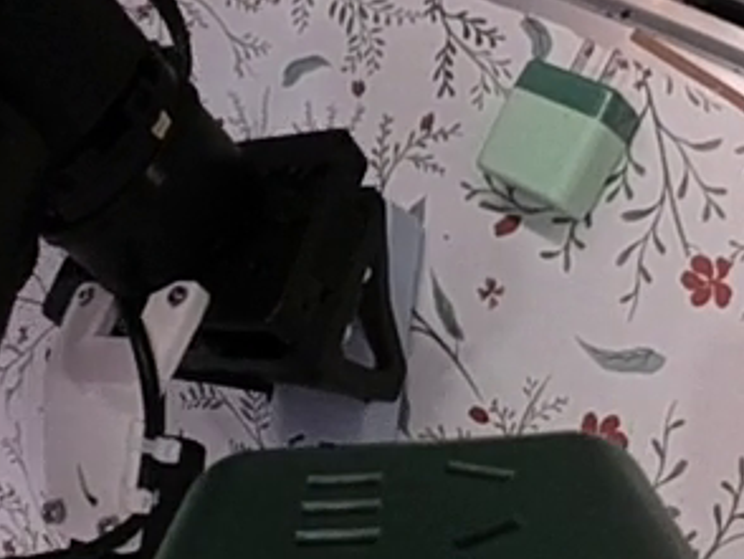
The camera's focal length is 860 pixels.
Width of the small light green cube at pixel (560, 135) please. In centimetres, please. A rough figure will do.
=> 4 centimetres
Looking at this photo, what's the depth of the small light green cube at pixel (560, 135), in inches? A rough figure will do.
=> 11 inches
